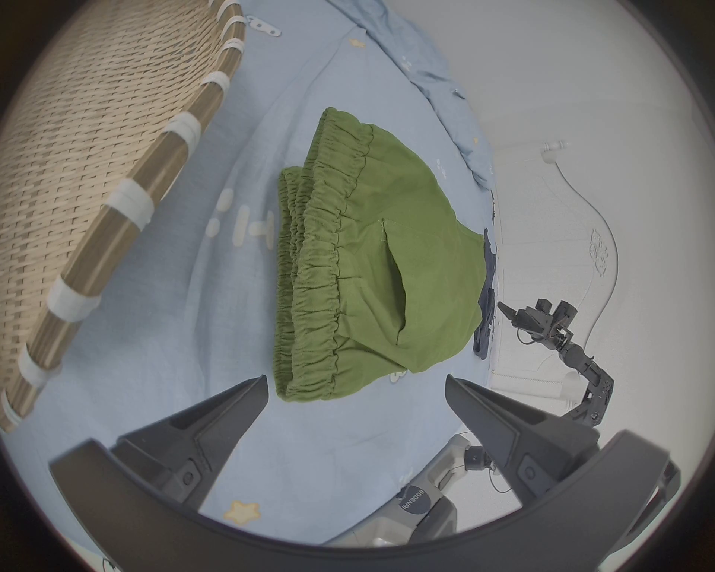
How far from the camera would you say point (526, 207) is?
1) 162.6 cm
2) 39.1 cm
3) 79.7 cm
3
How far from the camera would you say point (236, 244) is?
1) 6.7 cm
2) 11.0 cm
2
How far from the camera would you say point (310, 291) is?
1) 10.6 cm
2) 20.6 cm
1
